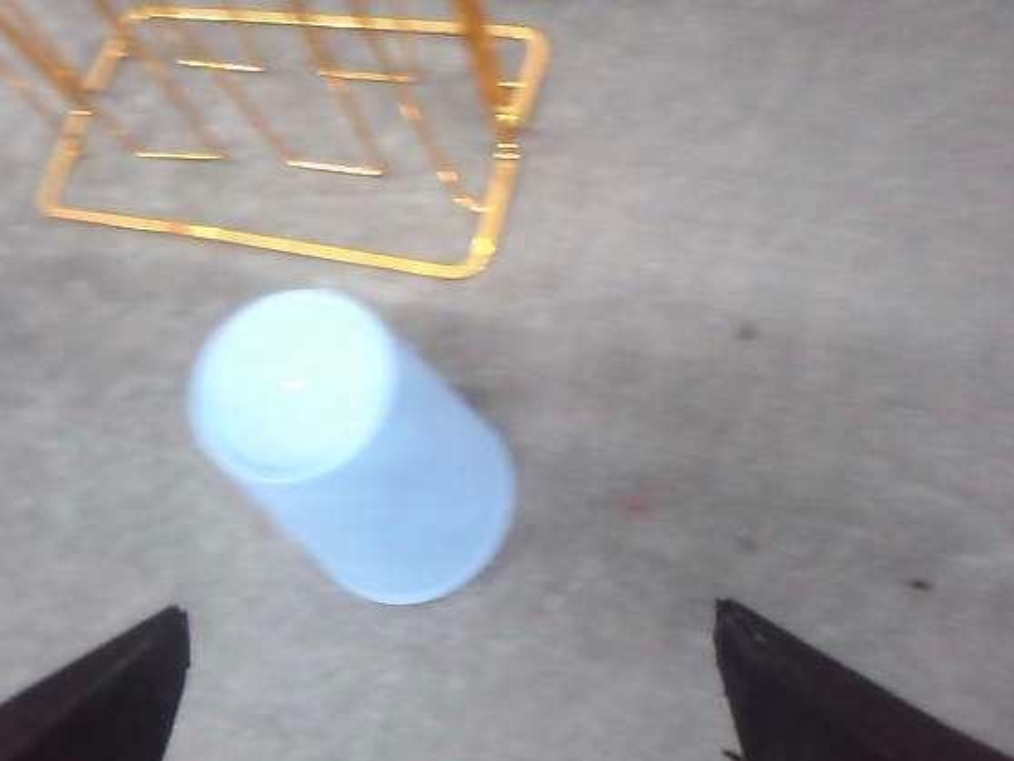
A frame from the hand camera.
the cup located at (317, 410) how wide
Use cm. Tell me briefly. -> About 6.1 cm, judging by the image.
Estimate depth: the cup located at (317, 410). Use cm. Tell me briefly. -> I'd say 21.1 cm.
